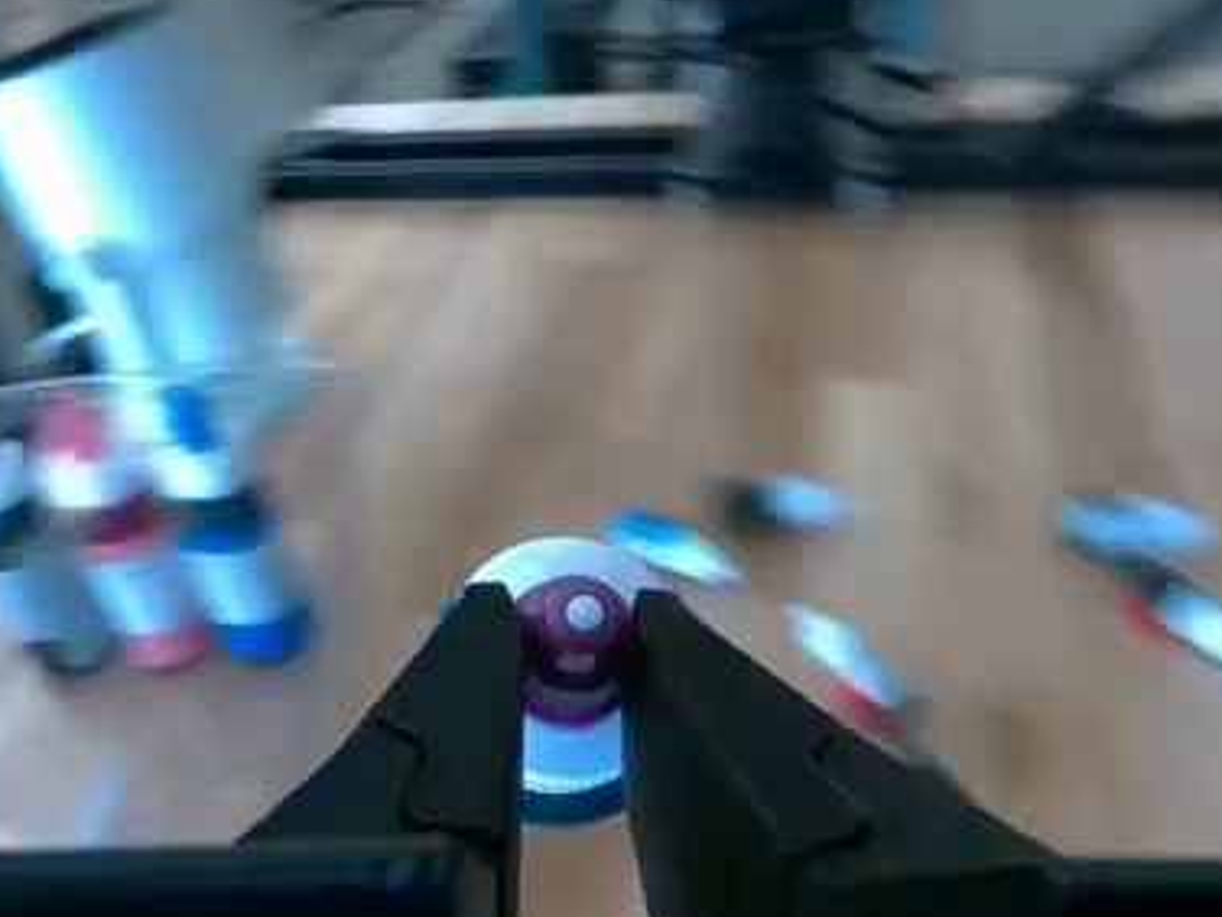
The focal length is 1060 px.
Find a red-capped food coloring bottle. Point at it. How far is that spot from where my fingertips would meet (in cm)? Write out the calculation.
Where the fingertips would meet: pixel (596, 648), depth ≈ 11.0 cm
Red-capped food coloring bottle: pixel (89, 476), depth ≈ 36.3 cm
Forward = object depth - fingertip depth = 36.3 - 11.0 = 25.3 cm
Right of the fingertips ≈ -15.2 cm
Down from the fingertips ≈ -1.5 cm
Straight-line distance = sqrt(forward^2 + right^2 + down^2) = sqrt(25.3^2 + (-15.2)^2 + (-1.5)^2) = 29.6 cm
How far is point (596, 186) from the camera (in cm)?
72.0
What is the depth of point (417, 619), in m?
0.428
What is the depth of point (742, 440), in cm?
48.8
